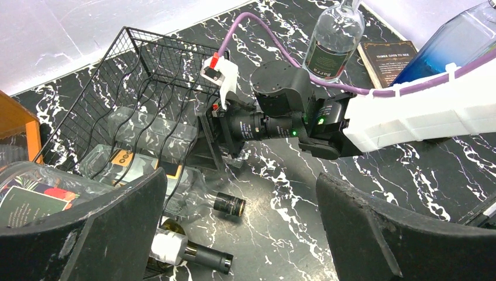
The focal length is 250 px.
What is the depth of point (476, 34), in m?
0.297
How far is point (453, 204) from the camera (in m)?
0.479
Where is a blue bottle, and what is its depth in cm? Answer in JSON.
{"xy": [464, 39], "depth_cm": 30.9}
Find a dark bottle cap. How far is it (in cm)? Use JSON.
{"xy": [230, 204], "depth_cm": 40.2}
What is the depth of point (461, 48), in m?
0.316
